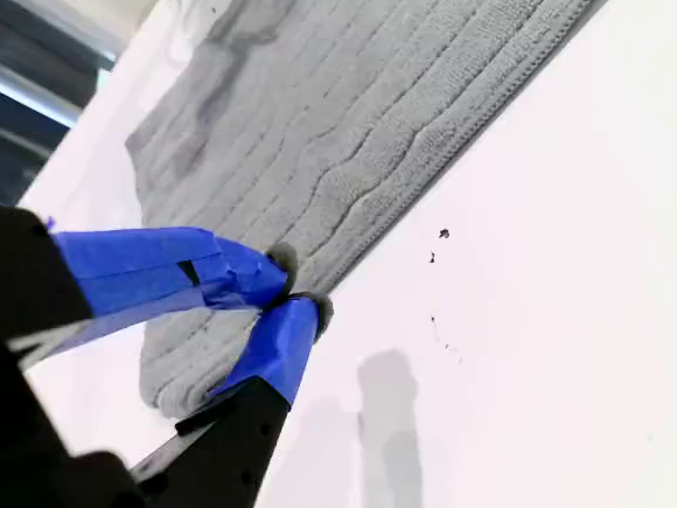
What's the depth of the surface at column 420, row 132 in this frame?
7.5in
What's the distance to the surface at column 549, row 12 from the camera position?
6.8in
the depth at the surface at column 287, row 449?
6.8in
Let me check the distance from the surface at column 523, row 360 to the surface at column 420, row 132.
3.6in
